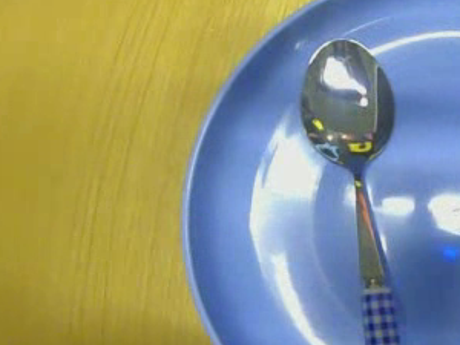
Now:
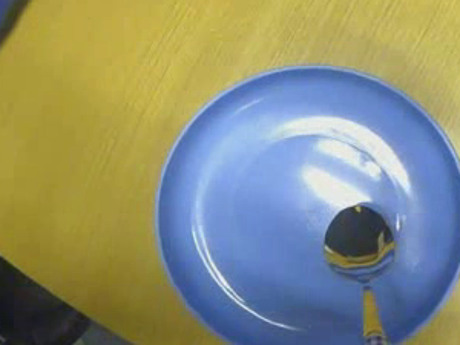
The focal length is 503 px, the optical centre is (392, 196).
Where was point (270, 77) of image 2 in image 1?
[331, 6]
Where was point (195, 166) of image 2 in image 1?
[251, 167]
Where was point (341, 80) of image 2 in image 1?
out of view
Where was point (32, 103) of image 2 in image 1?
out of view
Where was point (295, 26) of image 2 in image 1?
out of view
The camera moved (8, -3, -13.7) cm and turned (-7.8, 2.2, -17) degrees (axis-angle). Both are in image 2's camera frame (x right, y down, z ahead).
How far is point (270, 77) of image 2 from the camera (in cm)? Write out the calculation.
Same point in image 1: (331, 6)
Lens distortion: too large to triangulate
Depth ≈ 30.5 cm
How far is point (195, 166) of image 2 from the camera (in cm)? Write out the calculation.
Same point in image 1: (251, 167)
Lens distortion: too large to triangulate
Depth ≈ 31.6 cm
